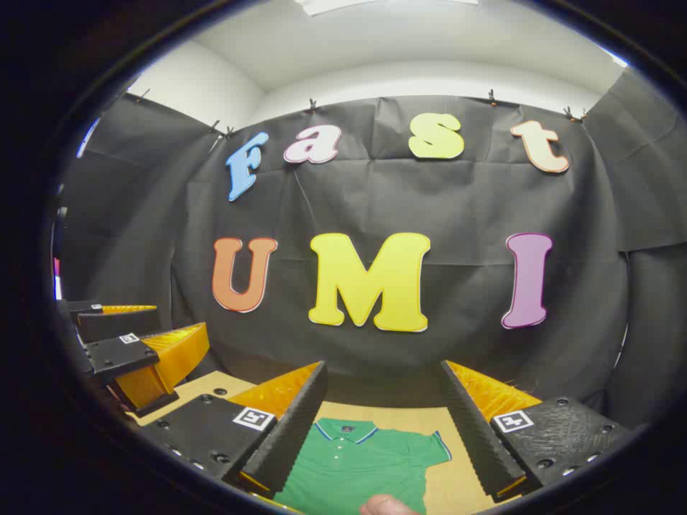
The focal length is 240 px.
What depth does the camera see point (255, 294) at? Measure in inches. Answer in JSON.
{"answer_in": 29.3}

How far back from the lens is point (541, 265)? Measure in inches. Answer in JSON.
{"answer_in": 18.4}

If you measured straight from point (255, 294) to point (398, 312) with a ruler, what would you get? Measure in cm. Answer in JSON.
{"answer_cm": 48.2}

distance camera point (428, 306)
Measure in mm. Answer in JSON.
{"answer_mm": 574}

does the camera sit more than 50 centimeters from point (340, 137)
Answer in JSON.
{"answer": true}

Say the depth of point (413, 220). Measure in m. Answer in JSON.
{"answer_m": 0.641}

